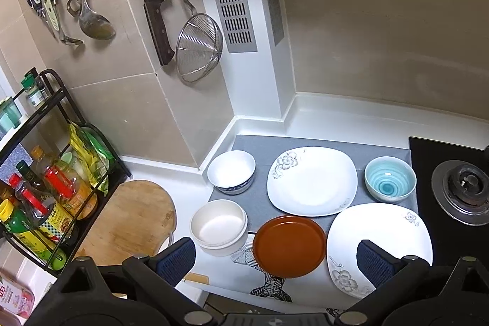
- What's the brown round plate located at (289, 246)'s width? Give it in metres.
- 0.148 metres
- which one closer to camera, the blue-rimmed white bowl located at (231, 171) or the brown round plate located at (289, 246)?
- The brown round plate
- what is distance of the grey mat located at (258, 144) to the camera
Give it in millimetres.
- 733 millimetres
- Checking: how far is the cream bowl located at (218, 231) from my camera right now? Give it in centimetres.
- 56.6 centimetres
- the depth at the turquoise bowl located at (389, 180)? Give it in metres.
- 0.596 metres
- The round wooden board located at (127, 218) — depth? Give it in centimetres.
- 61.8 centimetres
